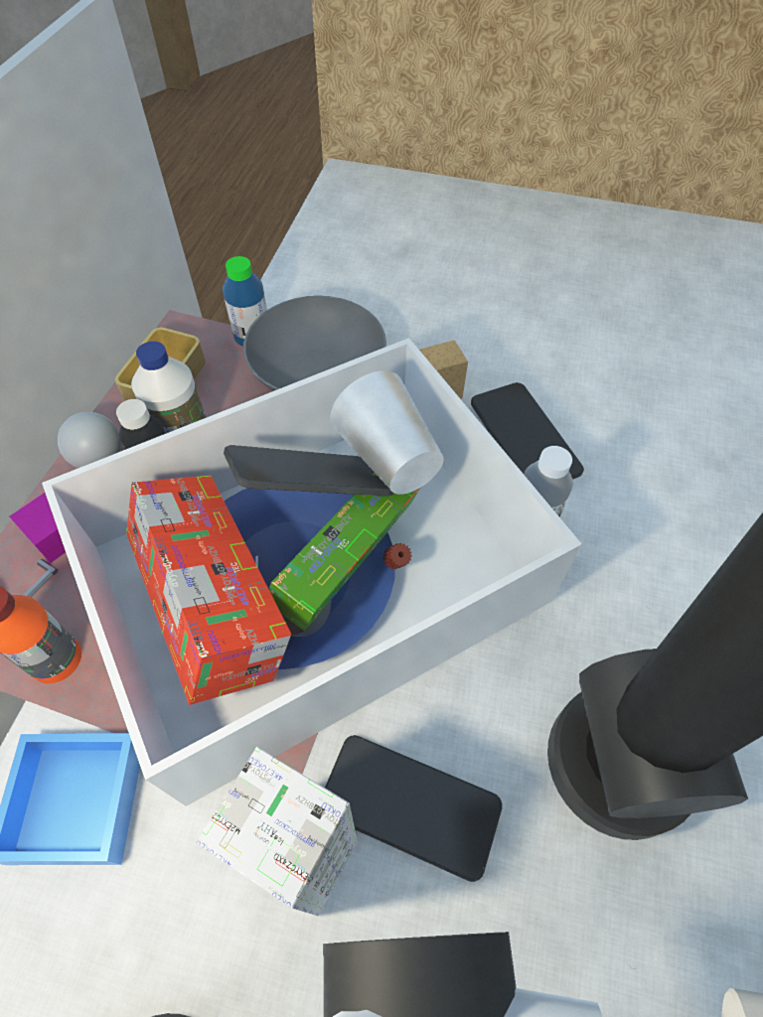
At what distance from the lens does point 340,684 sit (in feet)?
1.762

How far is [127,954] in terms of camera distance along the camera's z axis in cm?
51.8

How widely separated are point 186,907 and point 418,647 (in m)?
0.282

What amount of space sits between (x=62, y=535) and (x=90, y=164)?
2.581 ft

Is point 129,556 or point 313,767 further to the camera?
point 129,556

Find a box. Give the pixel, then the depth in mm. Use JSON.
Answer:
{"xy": [282, 832], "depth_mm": 388}

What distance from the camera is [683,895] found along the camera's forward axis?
0.542 m

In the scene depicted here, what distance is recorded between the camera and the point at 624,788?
473mm

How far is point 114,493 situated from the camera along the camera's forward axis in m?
0.665

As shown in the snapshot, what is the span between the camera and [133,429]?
68.2 cm

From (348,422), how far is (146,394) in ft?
0.742

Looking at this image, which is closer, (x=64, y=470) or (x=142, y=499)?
(x=142, y=499)

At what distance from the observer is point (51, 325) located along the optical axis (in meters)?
1.064

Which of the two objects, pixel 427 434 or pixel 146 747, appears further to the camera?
pixel 427 434

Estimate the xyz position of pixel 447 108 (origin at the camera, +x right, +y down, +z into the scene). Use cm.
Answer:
(10.3, -62.3, 102.4)

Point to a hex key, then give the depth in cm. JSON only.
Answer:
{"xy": [44, 578], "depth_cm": 68.7}

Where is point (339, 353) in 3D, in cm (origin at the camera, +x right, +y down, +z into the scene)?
(-5.6, -20.7, 87.3)

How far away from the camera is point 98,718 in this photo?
2.020 ft

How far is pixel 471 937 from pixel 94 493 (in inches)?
21.00
